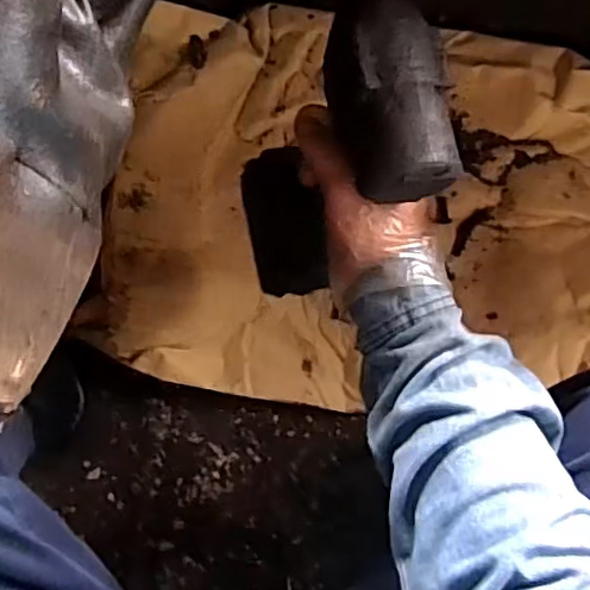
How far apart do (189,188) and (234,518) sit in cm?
36.8

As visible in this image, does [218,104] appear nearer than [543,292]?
Yes

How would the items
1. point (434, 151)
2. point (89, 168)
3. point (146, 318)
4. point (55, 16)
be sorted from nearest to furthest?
point (55, 16), point (89, 168), point (434, 151), point (146, 318)

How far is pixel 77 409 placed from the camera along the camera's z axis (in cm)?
65.7

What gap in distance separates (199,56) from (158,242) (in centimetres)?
18.8

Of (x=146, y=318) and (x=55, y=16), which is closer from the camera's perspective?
(x=55, y=16)

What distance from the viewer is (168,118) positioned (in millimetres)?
655

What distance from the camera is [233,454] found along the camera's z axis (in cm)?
76.1

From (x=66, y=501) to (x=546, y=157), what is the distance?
2.155 feet

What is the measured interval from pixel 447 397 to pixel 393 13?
21.2 cm

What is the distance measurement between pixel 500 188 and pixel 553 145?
76 millimetres

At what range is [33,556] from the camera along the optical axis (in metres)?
0.37

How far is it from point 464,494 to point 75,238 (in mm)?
244

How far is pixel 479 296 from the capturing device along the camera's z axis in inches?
29.85

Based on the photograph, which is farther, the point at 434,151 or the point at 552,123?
the point at 552,123

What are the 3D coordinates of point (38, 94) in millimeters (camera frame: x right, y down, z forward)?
(-85, -67, 226)

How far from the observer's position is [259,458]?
766 millimetres

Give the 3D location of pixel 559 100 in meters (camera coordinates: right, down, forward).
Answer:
(0.292, -0.215, 0.750)

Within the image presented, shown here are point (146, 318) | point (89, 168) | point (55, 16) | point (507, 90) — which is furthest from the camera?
point (507, 90)

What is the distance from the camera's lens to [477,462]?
37.1 centimetres

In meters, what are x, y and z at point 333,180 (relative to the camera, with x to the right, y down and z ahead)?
(0.023, -0.068, 0.403)

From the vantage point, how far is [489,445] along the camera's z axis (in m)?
0.38

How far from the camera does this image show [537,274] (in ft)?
2.52
